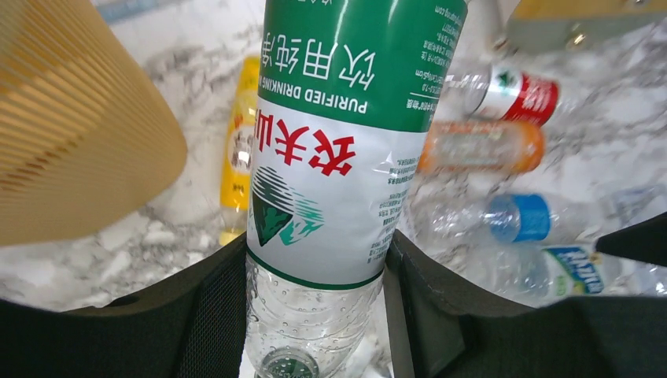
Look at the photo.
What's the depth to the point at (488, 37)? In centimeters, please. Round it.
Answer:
48 cm.
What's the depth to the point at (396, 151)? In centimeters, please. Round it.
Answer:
9 cm.
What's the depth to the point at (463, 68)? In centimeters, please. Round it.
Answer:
43 cm.
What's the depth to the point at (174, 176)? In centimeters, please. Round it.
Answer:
40 cm.
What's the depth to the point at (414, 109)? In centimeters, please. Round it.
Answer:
9 cm.
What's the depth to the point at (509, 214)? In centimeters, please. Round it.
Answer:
40 cm.
